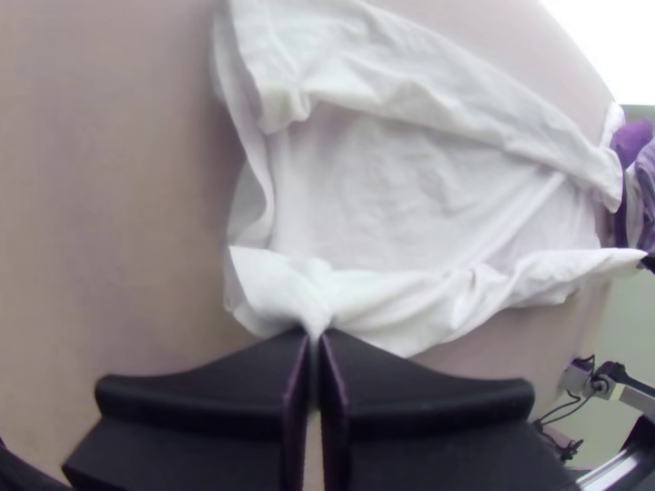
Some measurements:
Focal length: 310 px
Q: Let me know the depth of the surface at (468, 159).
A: Along the camera's viewing axis, the surface at (468, 159) is 23.5 cm out.
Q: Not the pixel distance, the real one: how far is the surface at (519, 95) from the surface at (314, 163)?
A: The Euclidean distance from the surface at (519, 95) to the surface at (314, 163) measures 22.6 cm.
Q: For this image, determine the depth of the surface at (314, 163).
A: The image puts the surface at (314, 163) at a depth of 18.4 cm.
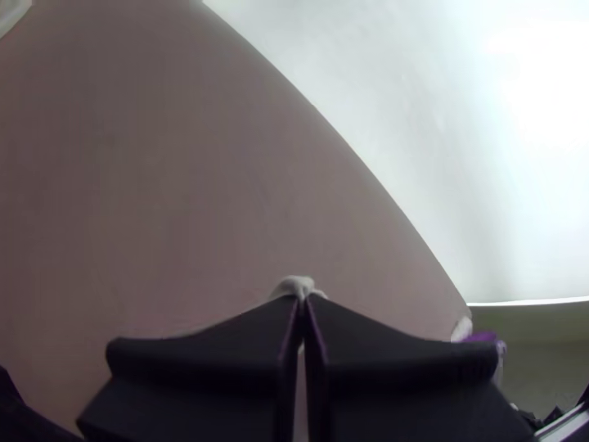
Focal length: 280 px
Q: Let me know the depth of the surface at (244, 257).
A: Along the camera's viewing axis, the surface at (244, 257) is 24.2 cm out.
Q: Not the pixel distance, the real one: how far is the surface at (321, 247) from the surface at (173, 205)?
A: The Euclidean distance from the surface at (321, 247) to the surface at (173, 205) measures 16.8 cm.
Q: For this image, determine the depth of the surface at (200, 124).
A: The image puts the surface at (200, 124) at a depth of 22.5 cm.
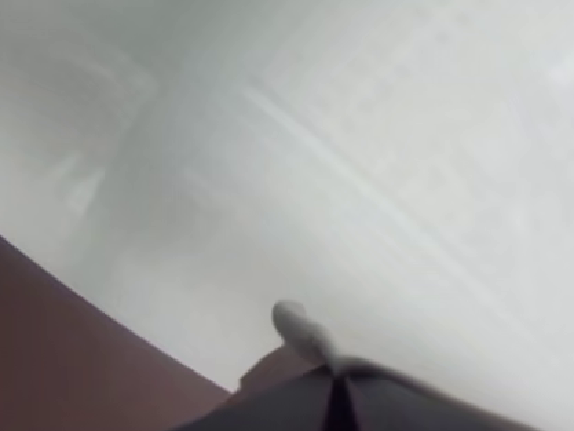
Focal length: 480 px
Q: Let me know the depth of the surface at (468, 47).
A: Along the camera's viewing axis, the surface at (468, 47) is 39.1 cm out.
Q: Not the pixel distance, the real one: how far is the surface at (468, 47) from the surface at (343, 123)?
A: The Euclidean distance from the surface at (468, 47) to the surface at (343, 123) measures 14.2 cm.
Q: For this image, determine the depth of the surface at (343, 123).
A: The image puts the surface at (343, 123) at a depth of 45.9 cm.
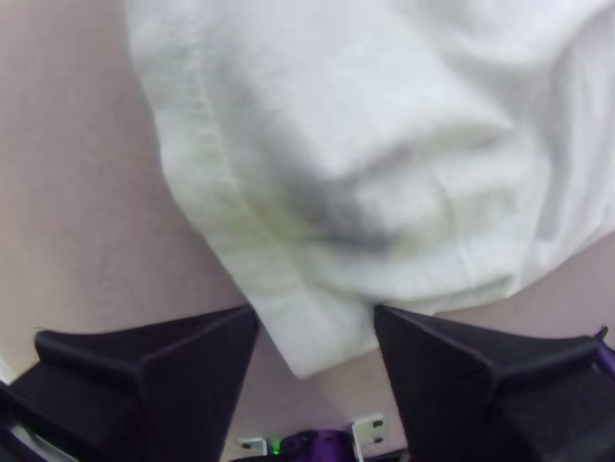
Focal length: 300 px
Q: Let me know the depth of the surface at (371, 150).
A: Along the camera's viewing axis, the surface at (371, 150) is 7.9 cm out.
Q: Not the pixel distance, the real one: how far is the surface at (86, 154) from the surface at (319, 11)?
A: The Euclidean distance from the surface at (86, 154) to the surface at (319, 11) measures 8.7 cm.
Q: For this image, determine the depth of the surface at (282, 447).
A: The image puts the surface at (282, 447) at a depth of 17.4 cm.
